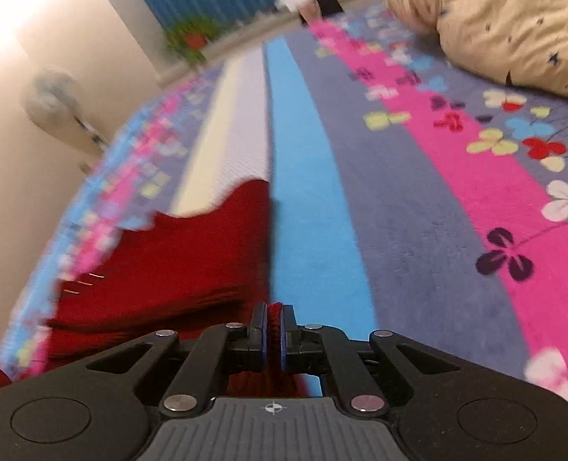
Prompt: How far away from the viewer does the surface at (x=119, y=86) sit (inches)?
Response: About 72.0 in.

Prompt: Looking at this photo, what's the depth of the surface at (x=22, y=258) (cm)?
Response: About 134.0 cm.

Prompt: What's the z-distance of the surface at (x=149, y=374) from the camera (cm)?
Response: About 6.6 cm.

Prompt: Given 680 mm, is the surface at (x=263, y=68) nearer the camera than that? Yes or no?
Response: No.

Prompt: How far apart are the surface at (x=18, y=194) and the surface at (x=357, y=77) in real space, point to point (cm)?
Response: About 190.0 cm.

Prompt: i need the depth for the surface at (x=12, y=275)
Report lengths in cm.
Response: About 123.9 cm.

